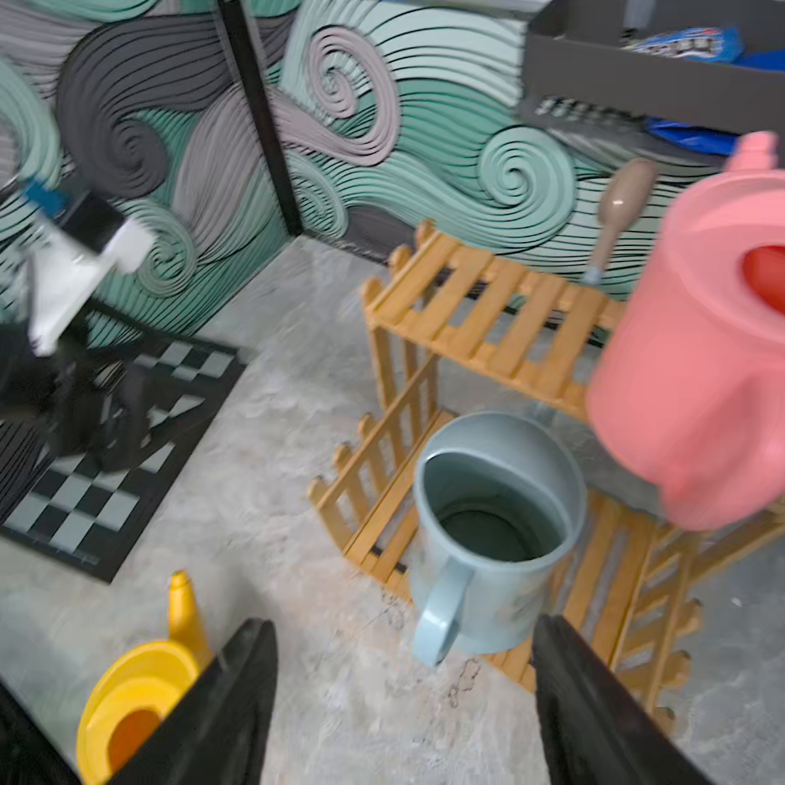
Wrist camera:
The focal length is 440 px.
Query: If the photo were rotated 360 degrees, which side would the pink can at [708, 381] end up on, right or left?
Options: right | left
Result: right
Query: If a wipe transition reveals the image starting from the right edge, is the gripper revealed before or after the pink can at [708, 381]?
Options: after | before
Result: after
